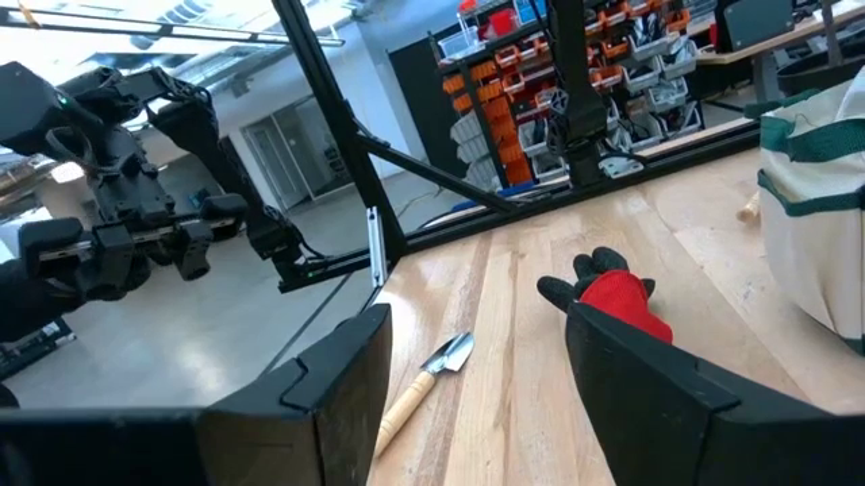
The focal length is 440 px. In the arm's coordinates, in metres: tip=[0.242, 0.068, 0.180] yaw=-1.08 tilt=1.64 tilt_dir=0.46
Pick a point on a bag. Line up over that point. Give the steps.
Bag: at (812, 130)
Going straight down, the gripper lands: below the picture
Error right in the picture ~ 0.207 m
Error up in the picture ~ 0.159 m
Picture right, in the arm's axes = (cos(yaw), sin(yaw)) = (cos(-1.08), sin(-1.08)) = (0.471, -0.882)
Picture up, in the arm's axes = (-sin(yaw), cos(yaw)) = (0.882, 0.471)
Move = error right * picture right + error up * picture up = 0.207 * (0.471, -0.882) + 0.159 * (0.882, 0.471) = (0.238, -0.108) m
Goal = tip + move = (0.242, 0.068) + (0.238, -0.108) = (0.480, -0.040) m
Length of the move = sqrt(0.238**2 + (-0.108)**2) = 0.261 m
Lined up to begin with (within 0.02 m)? 0.261 >= 0.02, so no
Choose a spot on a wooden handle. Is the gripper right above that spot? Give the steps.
Wooden handle: at (395, 419)
Going straight down, the gripper lands: below the picture
Error right in the picture ~ -0.121 m
Error up in the picture ~ 0.219 m
Picture right, in the arm's axes = (cos(yaw), sin(yaw)) = (cos(-1.08), sin(-1.08)) = (0.471, -0.882)
Picture up, in the arm's axes = (-sin(yaw), cos(yaw)) = (0.882, 0.471)
Move = error right * picture right + error up * picture up = -0.121 * (0.471, -0.882) + 0.219 * (0.882, 0.471) = (0.136, 0.210) m
Goal = tip + move = (0.242, 0.068) + (0.136, 0.210) = (0.378, 0.278) m
Length of the move = sqrt(0.136**2 + 0.210**2) = 0.250 m
Lined up (within 0.02 m)? 0.250 >= 0.02, so no
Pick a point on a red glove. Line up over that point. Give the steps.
Red glove: at (608, 289)
Going straight down, the gripper lands: below the picture
Error right in the picture ~ 0.081 m
Error up in the picture ~ 0.209 m
Picture right, in the arm's axes = (cos(yaw), sin(yaw)) = (cos(-1.08), sin(-1.08)) = (0.471, -0.882)
Picture up, in the arm's axes = (-sin(yaw), cos(yaw)) = (0.882, 0.471)
Move = error right * picture right + error up * picture up = 0.081 * (0.471, -0.882) + 0.209 * (0.882, 0.471) = (0.222, 0.027) m
Goal = tip + move = (0.242, 0.068) + (0.222, 0.027) = (0.464, 0.095) m
Length of the move = sqrt(0.222**2 + 0.027**2) = 0.224 m
Lined up to begin with (within 0.02 m)? 0.224 >= 0.02, so no
